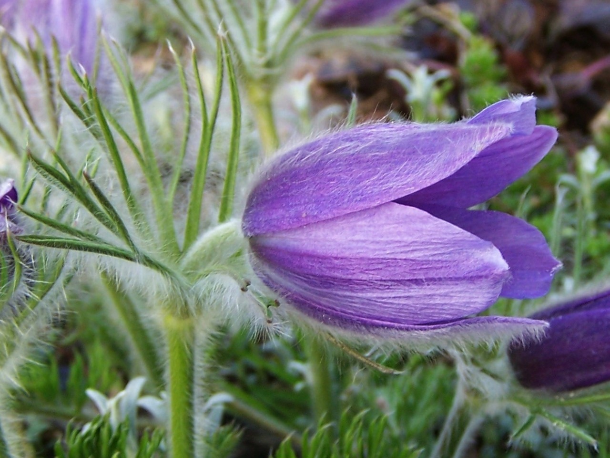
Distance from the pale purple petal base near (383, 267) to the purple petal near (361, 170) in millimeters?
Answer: 14 millimeters
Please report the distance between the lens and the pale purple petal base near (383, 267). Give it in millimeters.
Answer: 139 millimeters
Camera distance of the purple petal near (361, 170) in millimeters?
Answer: 143 millimeters
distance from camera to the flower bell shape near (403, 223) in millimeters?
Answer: 138 millimeters
